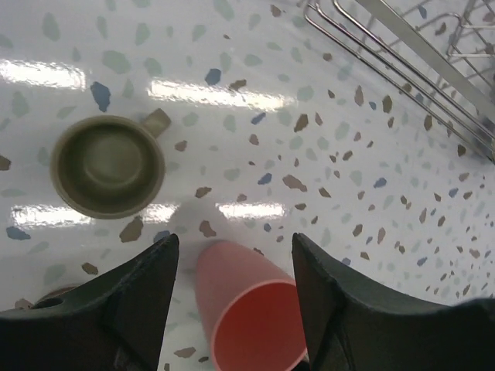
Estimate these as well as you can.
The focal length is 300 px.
(1) Could you work out the 3D offset from the gripper's fingertips to the cup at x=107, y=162? Three numbers please, in cm, along the camera axes: x right, y down, z forward.
Solution: (-10.3, -4.4, 8.1)
